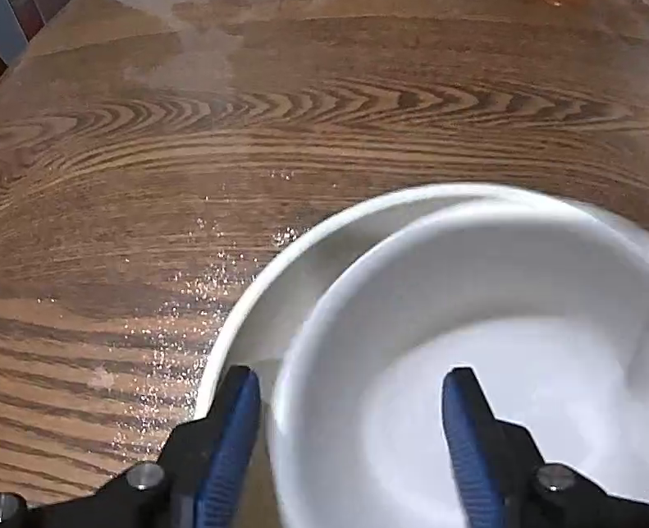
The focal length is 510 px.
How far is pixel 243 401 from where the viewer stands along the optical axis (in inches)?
4.13

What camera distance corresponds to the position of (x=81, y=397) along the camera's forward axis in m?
0.180

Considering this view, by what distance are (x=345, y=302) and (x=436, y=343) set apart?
0.033 meters

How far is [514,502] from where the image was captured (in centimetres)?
7.1

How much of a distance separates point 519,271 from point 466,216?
0.077 ft

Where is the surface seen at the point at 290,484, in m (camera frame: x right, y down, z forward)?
(-0.008, 0.049, 0.105)

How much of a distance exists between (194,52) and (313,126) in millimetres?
109

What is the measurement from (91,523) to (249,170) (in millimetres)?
185

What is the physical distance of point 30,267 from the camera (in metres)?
0.215

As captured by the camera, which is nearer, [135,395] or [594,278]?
[594,278]

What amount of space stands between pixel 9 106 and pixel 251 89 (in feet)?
0.596

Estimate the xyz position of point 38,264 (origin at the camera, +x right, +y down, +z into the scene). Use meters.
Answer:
(-0.138, 0.001, 0.215)

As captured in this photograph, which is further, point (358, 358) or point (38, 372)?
point (38, 372)

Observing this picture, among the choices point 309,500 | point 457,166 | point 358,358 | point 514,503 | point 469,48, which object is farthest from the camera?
point 469,48

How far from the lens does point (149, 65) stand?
0.287m

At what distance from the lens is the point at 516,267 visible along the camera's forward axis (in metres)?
0.134

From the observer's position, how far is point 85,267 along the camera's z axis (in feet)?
0.695

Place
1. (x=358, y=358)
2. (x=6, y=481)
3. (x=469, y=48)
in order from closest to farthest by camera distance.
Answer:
(x=358, y=358)
(x=6, y=481)
(x=469, y=48)

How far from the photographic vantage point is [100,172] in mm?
242

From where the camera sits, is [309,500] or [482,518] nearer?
[482,518]

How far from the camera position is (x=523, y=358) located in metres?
0.135

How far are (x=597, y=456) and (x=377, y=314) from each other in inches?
2.92

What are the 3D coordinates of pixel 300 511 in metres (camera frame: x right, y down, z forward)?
(-0.006, 0.055, 0.103)
